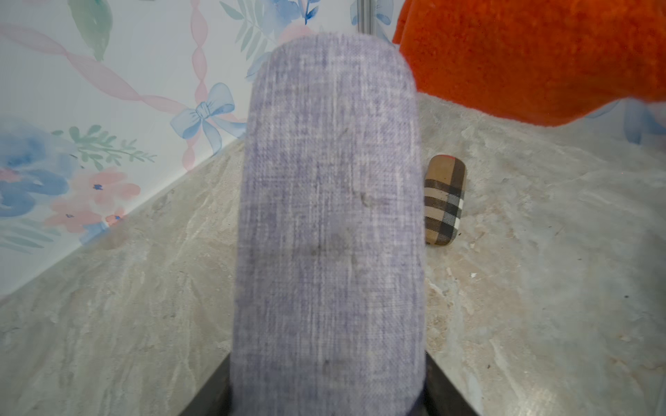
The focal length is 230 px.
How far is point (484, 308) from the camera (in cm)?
29.3
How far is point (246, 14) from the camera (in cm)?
47.4
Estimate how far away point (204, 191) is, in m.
0.48
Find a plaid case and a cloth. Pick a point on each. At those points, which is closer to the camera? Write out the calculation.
Plaid case: pixel (447, 172), depth: about 37.0 cm
Cloth: pixel (329, 318), depth: about 6.2 cm
Depths: 6.2 < 37.0
Closer: cloth
